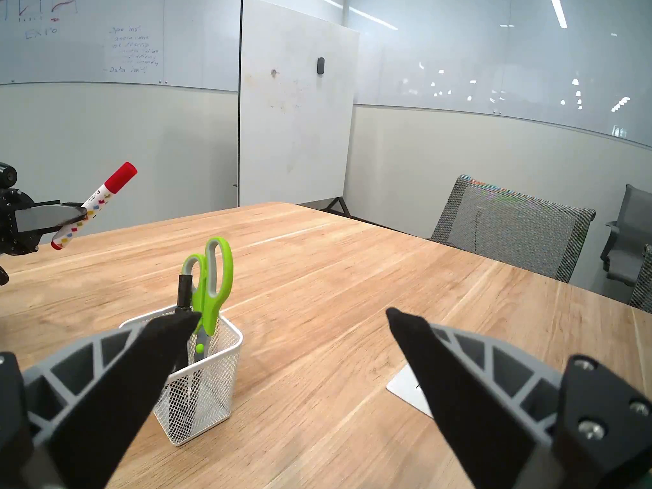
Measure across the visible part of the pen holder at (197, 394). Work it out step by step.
Physical span ≈ 13.2 cm
Opposite edges: (172, 444), (236, 327)
Apparent span = √((236 - 172)² + (444 - 327)²) = 133 px
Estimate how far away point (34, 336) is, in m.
0.404
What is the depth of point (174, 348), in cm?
9.5
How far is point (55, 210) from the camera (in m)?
0.319
